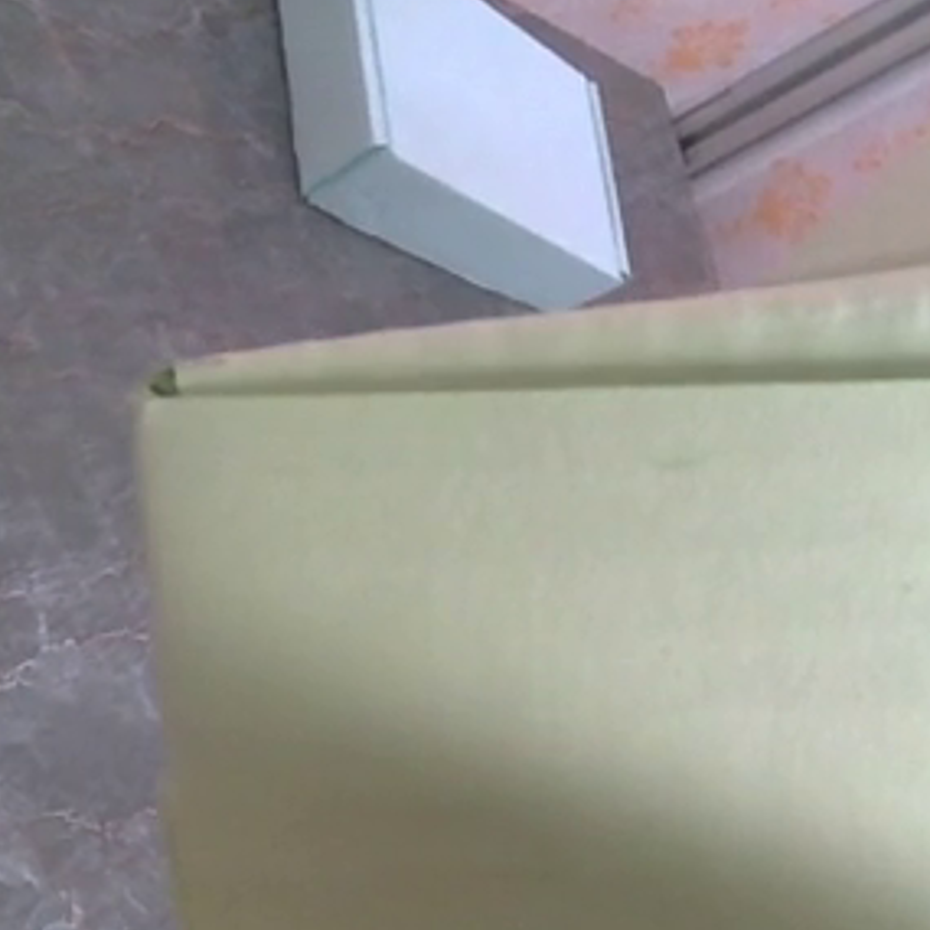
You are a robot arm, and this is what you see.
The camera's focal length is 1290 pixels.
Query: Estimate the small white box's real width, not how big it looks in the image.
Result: Somewhere near 17.3 cm.
